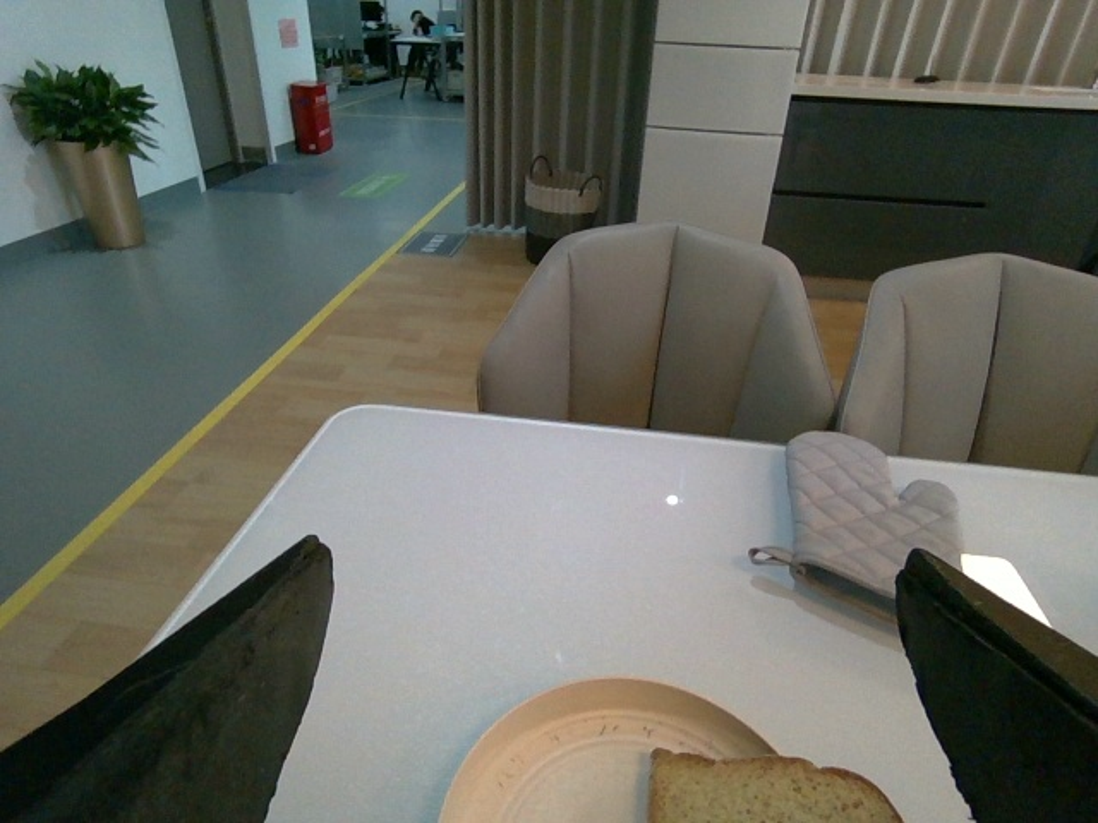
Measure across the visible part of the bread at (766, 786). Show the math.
Physical size ≈ 12.7 cm
Opposite edges: (649, 786), (874, 786)
Size in the image = 874 - 649 = 225 px
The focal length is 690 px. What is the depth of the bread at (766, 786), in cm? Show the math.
Distance from the camera = focal length * physical size / size in the image = 690 * 12.7 / 225 = 38.9 cm
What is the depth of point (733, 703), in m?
0.48
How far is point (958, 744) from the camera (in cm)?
8.6
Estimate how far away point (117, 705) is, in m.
0.07
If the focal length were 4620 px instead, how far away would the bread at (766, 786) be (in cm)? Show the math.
Distance from the camera = focal length * physical size / size in the image = 4620 * 12.7 / 225 = 260.8 cm
